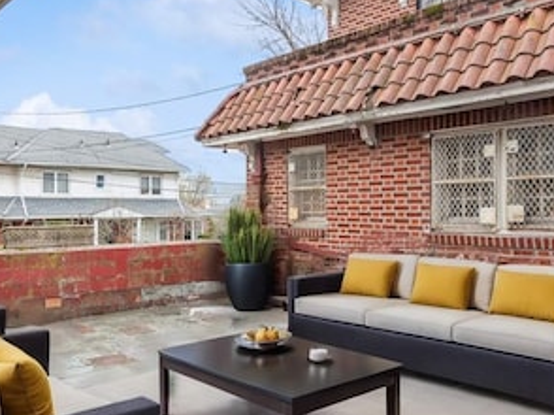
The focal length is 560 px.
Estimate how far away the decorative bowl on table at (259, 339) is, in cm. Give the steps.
Opposite edges: (236, 339), (290, 339)
Real size ≈ 36.4 cm
Size in the image = 290 - 236 = 54 px
Distance from the camera = focal length * real size / size in the image = 560 * 36.4 / 54 = 377.5 cm
